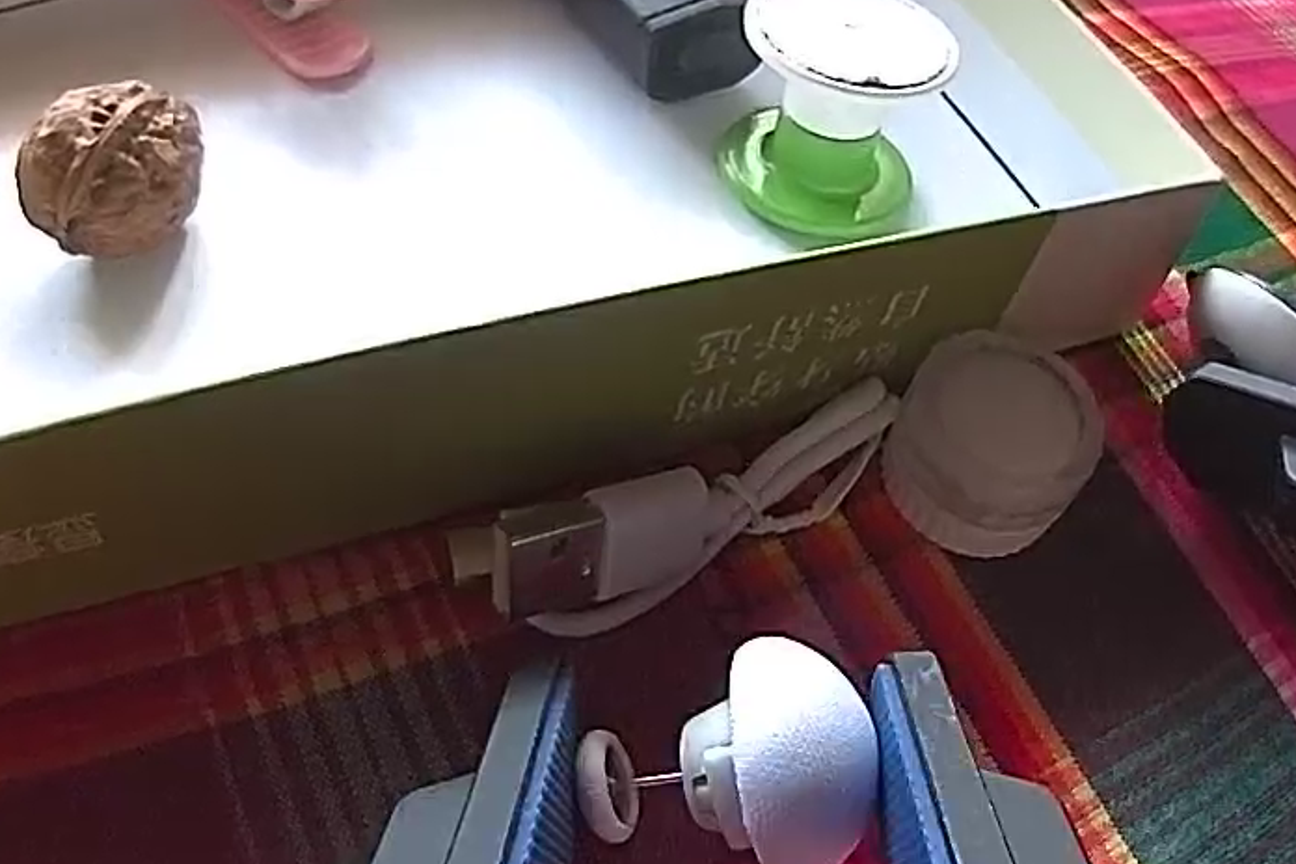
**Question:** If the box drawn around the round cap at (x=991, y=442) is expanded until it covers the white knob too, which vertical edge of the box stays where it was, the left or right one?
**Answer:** Right

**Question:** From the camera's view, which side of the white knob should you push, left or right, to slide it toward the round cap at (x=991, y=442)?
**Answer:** Left

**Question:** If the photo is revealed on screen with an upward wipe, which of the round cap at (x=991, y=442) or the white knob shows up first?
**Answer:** The white knob

